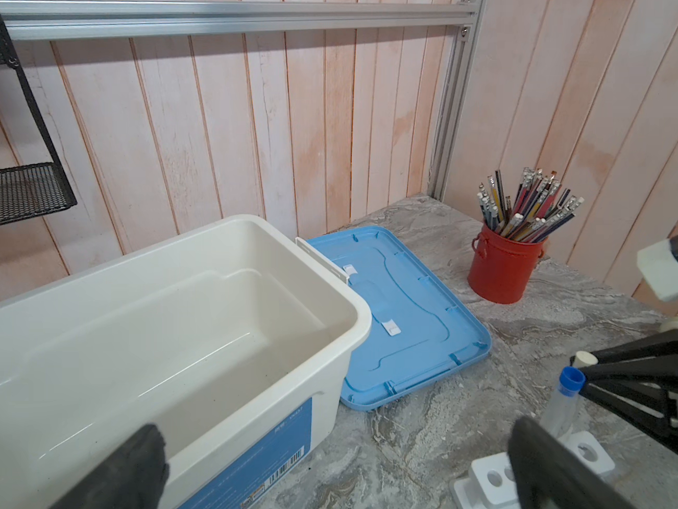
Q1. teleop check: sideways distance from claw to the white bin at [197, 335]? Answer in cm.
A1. 17.3 centimeters left.

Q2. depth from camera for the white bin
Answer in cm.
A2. 45.2 centimeters.

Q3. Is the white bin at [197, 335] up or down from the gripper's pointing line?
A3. Down.

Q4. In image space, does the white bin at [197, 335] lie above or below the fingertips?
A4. Above.

